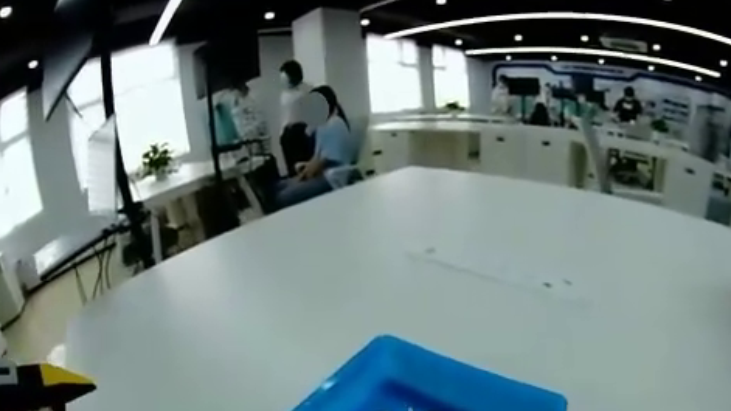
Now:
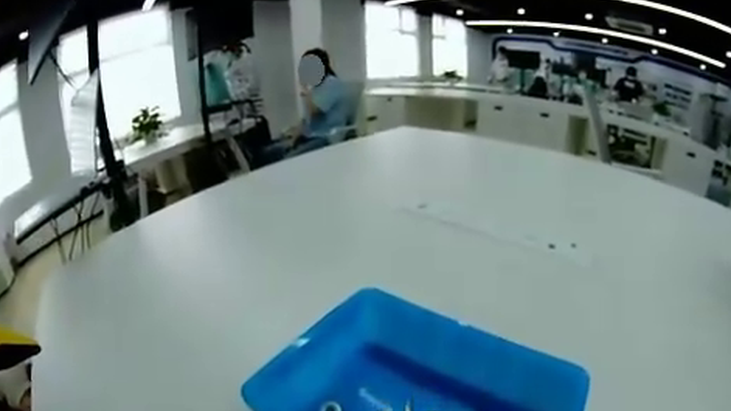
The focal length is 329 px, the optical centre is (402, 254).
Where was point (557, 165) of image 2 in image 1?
[557, 199]
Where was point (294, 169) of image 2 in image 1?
[304, 214]
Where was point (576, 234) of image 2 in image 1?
[573, 271]
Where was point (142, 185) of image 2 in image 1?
[154, 221]
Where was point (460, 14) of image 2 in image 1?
[459, 44]
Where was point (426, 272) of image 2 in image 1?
[434, 315]
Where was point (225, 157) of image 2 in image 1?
[235, 193]
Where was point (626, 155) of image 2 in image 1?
[628, 176]
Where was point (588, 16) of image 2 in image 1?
[584, 38]
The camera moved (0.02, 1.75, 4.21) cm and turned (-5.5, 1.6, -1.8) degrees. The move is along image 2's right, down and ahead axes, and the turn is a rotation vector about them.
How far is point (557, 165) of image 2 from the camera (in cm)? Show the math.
Match in image 1: (557, 199)
Lens distortion: too large to triangulate
Depth by eye: about 69.7 cm
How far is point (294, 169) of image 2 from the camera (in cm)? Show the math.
Match in image 1: (304, 214)
Lens distortion: too large to triangulate
Depth by eye: about 70.3 cm
